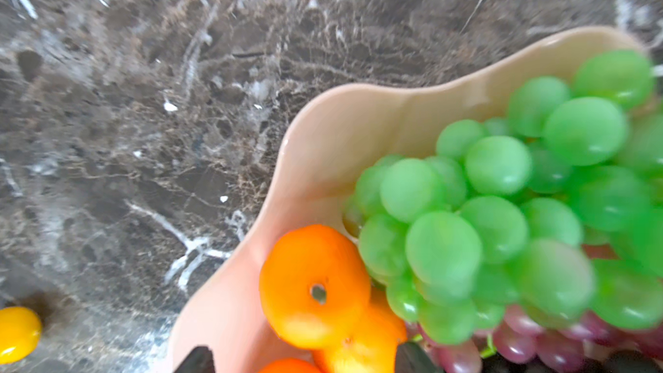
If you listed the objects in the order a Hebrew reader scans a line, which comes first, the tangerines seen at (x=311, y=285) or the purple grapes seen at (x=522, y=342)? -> the purple grapes
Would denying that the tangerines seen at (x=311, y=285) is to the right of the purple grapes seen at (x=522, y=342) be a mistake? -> no
